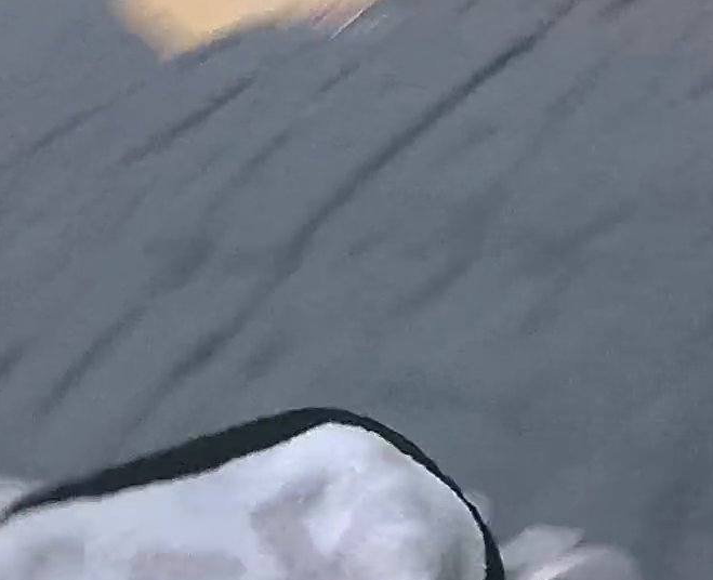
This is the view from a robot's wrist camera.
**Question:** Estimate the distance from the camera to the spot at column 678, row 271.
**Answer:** 12.0 inches

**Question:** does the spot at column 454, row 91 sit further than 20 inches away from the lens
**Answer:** no

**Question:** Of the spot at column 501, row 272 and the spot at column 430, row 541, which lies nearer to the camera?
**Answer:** the spot at column 430, row 541

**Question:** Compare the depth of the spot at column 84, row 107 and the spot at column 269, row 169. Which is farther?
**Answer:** the spot at column 84, row 107

